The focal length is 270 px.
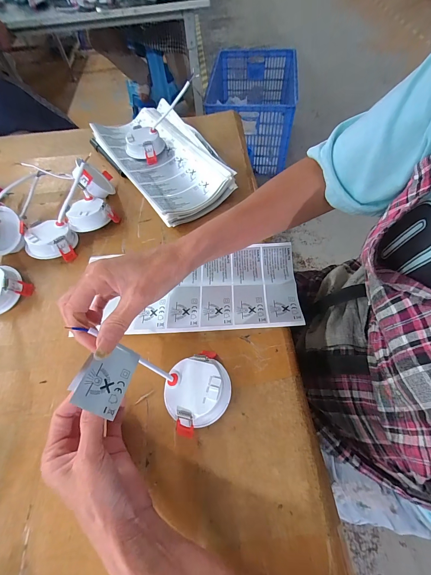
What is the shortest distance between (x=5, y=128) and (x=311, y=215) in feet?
4.546

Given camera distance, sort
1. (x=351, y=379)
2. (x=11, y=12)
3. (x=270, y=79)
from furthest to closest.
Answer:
(x=270, y=79), (x=11, y=12), (x=351, y=379)

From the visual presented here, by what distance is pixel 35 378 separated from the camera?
0.323 m

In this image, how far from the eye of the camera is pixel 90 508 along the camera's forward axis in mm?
196

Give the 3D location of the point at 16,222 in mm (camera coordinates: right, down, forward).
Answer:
(-296, -96, 403)

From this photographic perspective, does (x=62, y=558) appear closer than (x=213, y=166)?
Yes

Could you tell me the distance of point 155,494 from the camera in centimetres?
25.7

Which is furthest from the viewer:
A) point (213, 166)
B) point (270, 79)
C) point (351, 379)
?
point (270, 79)

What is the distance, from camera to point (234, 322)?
33.3 cm

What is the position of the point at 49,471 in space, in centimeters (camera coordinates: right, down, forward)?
(-13.3, 14.7, 21.7)

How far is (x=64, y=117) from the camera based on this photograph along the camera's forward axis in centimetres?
140.3

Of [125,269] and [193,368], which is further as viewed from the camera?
[193,368]

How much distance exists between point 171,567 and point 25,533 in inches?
6.14

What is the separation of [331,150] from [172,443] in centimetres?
35.8

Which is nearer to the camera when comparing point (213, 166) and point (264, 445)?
point (264, 445)

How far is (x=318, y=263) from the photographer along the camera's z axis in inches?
53.57

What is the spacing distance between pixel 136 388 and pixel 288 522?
19.2cm

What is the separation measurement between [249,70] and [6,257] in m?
2.143

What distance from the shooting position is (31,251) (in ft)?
1.303

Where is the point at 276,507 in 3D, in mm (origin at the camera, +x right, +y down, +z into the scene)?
(55, 200, 247)

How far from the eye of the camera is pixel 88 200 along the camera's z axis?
0.443m

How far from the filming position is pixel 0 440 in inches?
11.41

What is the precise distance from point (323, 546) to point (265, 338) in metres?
0.189
